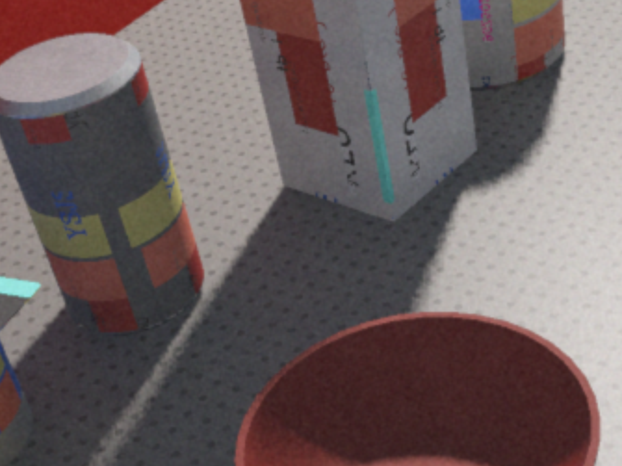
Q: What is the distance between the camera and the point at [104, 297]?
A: 54.6 cm
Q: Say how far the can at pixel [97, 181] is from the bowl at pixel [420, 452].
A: 17.4 cm
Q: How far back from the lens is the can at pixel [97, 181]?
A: 51.2 cm
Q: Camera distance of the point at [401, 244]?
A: 58.2 cm
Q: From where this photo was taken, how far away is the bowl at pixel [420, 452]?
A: 46.3 cm
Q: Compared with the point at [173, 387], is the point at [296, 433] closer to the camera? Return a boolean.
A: true
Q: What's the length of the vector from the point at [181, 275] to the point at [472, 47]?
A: 21.7 cm
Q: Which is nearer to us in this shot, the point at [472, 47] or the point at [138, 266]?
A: the point at [138, 266]
